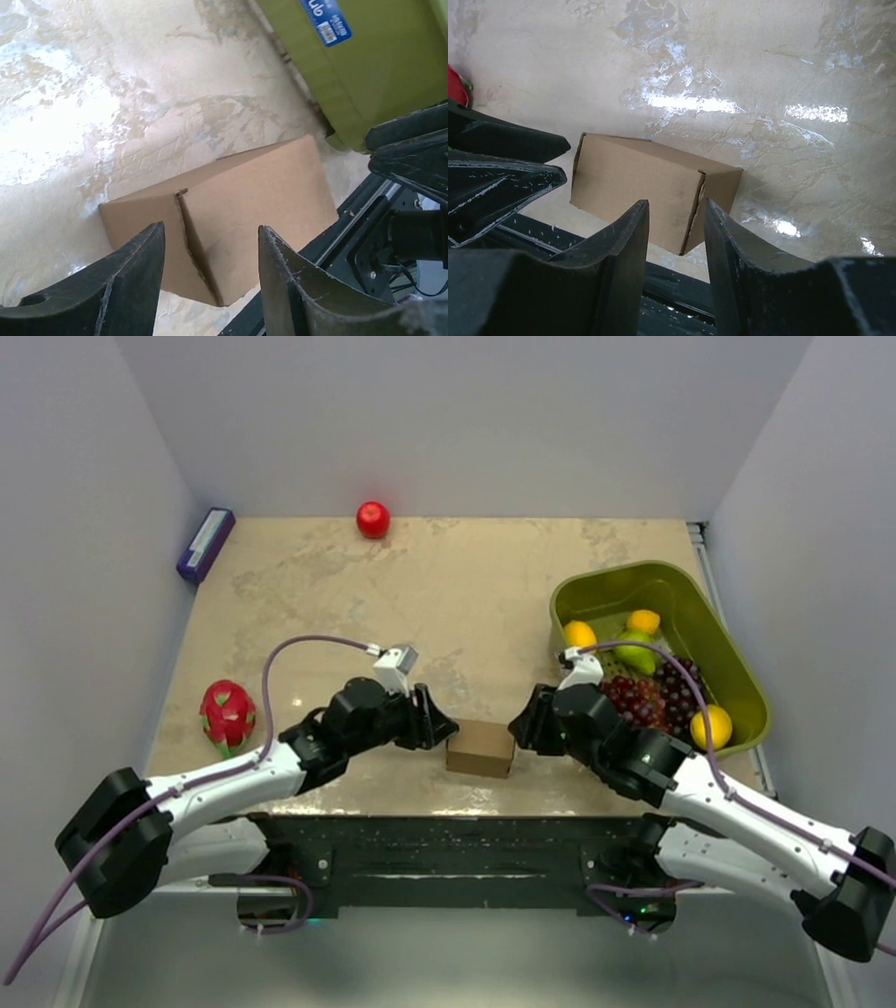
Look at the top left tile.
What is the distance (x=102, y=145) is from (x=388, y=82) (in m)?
0.242

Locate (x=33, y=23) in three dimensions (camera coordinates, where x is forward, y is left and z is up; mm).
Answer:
(223, 123, 93)

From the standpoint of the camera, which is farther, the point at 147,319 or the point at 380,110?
the point at 380,110

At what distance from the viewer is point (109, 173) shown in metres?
0.240

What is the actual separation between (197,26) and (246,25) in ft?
0.209

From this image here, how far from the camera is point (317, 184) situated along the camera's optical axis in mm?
219

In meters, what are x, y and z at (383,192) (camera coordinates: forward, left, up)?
(0.460, -0.216, -0.032)

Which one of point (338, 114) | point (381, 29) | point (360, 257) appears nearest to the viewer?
point (381, 29)

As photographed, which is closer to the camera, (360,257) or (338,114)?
(338,114)

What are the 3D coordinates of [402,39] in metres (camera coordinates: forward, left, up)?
(0.265, -0.139, 0.099)

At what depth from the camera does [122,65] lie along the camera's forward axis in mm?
258

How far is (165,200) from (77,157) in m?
0.098

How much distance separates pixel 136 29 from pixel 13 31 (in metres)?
0.085

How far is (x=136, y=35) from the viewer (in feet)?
0.880

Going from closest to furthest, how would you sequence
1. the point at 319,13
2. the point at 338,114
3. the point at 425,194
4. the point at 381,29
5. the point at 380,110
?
the point at 425,194
the point at 381,29
the point at 319,13
the point at 380,110
the point at 338,114

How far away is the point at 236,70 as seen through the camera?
32.9 cm

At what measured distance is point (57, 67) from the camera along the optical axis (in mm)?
229

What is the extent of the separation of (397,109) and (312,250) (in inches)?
6.45

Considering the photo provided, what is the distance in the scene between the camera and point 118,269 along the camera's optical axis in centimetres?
9.3

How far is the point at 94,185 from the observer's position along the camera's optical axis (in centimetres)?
23.3

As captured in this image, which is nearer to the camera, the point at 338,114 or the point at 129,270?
the point at 129,270

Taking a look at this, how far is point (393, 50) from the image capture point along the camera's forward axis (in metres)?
0.275
